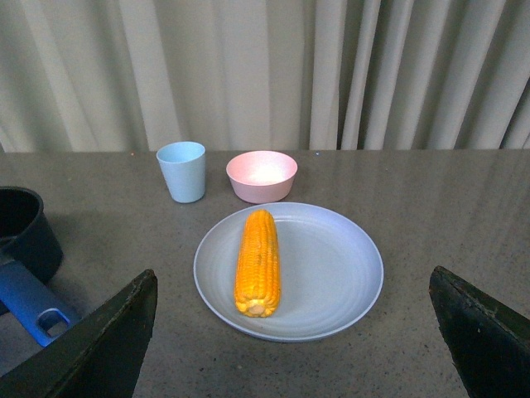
At its longest, the cup located at (x=183, y=173) measures roughly ten centimetres.
From the lens, the corn located at (x=257, y=286) is about thirty-four centimetres away.
Measured across, the cup located at (x=183, y=173) comes to six centimetres.
From the image, the width of the corn located at (x=257, y=286) is estimated at five centimetres.
Of the pink bowl located at (x=262, y=174) and the cup located at (x=183, y=173), the one with the larger depth is the pink bowl.
In camera coordinates, the plate located at (x=330, y=259) has a depth of forty-three centimetres.
